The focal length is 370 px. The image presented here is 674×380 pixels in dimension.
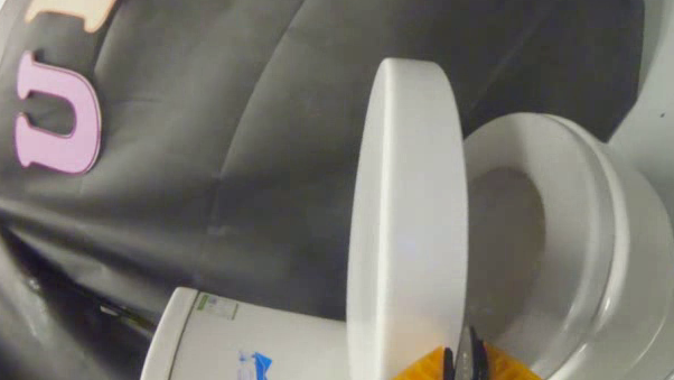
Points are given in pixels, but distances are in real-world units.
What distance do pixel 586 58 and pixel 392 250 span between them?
0.686m

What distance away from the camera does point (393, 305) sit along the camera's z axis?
0.435 ft

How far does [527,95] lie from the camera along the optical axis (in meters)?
0.594

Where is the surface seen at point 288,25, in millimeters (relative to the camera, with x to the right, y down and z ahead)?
(-107, -322, 582)

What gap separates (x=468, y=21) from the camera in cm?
54.1

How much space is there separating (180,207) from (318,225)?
32.3cm

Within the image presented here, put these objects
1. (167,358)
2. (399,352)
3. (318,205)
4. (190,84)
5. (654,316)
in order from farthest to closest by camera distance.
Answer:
(318,205) → (190,84) → (167,358) → (654,316) → (399,352)

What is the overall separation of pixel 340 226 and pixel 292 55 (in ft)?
1.327

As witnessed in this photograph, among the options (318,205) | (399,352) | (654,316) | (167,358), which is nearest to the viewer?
(399,352)

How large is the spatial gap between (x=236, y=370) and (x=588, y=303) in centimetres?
43.1

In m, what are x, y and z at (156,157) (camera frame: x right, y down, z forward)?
(-0.402, -0.083, 0.728)

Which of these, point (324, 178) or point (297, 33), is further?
point (324, 178)

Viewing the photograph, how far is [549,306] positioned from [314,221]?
2.010ft

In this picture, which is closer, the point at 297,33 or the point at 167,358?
the point at 167,358

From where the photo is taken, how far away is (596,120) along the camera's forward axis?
23.68 inches

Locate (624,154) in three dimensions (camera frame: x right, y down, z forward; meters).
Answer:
(0.556, -0.095, 0.561)

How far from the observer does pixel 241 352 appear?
456mm

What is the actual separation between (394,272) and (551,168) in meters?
0.169

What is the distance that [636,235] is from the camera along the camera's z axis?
0.542ft

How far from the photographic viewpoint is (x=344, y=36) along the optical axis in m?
0.582

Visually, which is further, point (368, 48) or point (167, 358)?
point (368, 48)

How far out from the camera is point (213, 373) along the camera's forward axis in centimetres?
40.5

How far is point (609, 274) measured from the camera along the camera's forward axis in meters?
0.164
